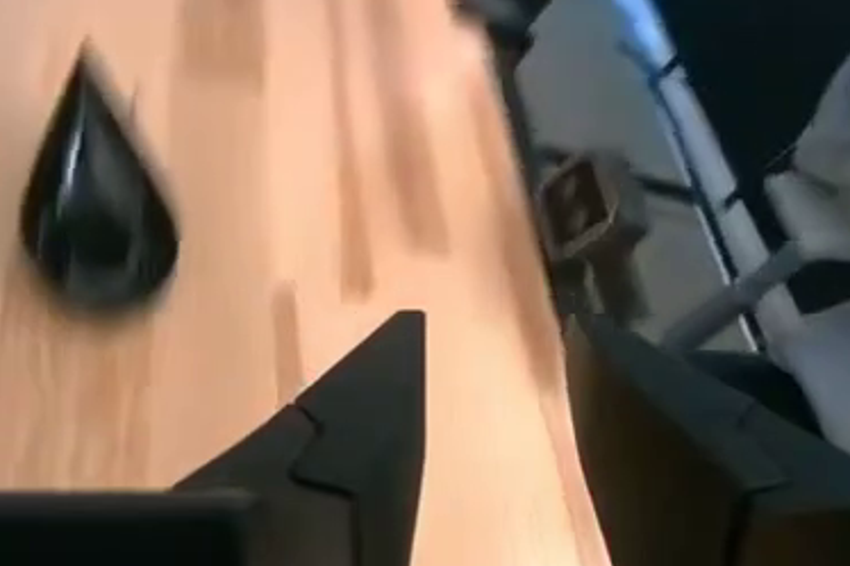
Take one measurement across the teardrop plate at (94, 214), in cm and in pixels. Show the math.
Real size: about 4.5 cm
Edges: (20, 226), (143, 162)
Size in pixels = sqrt((143 - 20)^2 + (226 - 162)^2) = 139 px
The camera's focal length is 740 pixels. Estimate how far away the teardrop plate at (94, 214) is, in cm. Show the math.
Depth = focal length * real size / size in pixels = 740 * 4.5 / 139 = 24.0 cm
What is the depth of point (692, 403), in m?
0.075
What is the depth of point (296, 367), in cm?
27.1
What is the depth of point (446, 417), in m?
0.294
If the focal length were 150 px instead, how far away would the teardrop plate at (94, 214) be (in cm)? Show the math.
Depth = focal length * real size / size in pixels = 150 * 4.5 / 139 = 4.9 cm
